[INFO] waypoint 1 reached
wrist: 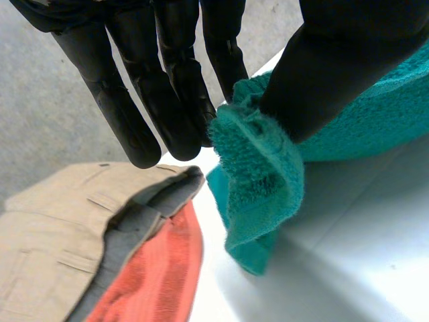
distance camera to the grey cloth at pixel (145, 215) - 374 millimetres
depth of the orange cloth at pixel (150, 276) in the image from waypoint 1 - 301 millimetres
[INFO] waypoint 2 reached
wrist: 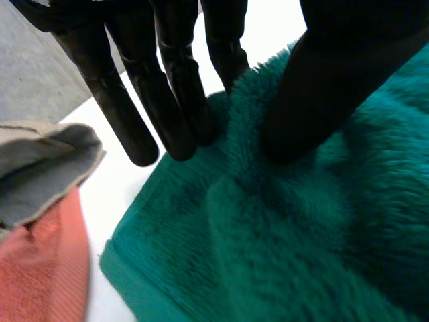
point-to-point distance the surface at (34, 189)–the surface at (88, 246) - 85 millimetres
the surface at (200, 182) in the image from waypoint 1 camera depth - 440 millimetres
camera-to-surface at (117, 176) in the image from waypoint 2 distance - 215 millimetres
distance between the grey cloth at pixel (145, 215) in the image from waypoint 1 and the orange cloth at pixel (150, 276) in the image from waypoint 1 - 95 millimetres
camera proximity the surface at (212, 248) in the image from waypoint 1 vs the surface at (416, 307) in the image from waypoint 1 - the surface at (416, 307) in the image from waypoint 1
